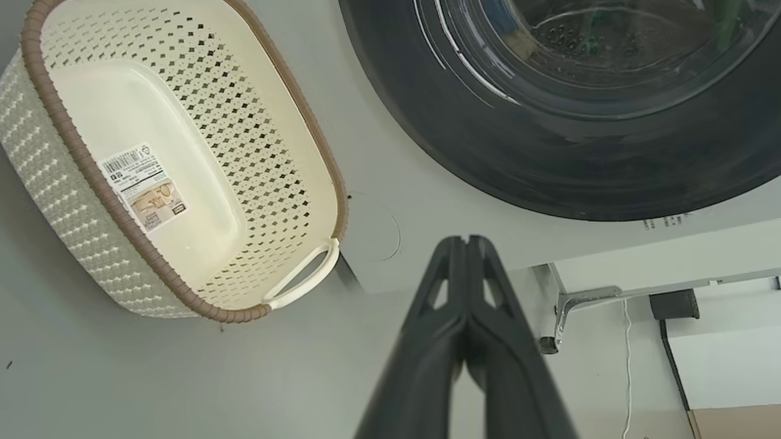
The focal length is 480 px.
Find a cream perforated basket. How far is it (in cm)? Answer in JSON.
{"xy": [164, 144], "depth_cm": 49.7}
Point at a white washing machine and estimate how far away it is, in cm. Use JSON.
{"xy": [638, 41], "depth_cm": 43.1}
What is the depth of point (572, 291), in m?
1.39
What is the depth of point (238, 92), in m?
0.49
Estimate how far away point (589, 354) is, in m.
1.70
